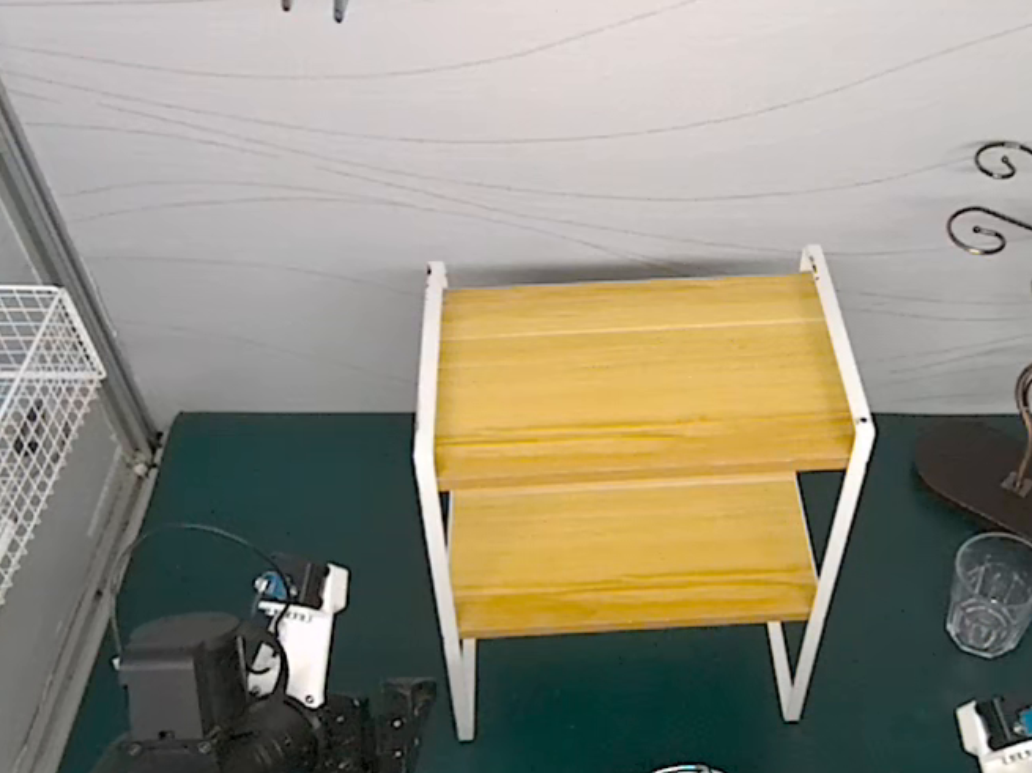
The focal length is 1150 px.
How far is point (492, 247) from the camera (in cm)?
110.7
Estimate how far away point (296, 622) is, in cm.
71.6
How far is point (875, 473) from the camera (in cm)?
76.5
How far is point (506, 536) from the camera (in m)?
0.94
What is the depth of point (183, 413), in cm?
125.3
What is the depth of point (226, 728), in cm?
63.8
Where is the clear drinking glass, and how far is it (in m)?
(1001, 580), 1.066 m
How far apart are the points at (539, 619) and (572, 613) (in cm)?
2.9
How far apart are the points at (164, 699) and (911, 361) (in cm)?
82.9
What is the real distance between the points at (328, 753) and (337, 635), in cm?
7.4
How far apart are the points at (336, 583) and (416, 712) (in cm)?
9.7
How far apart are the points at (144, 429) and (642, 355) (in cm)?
67.4
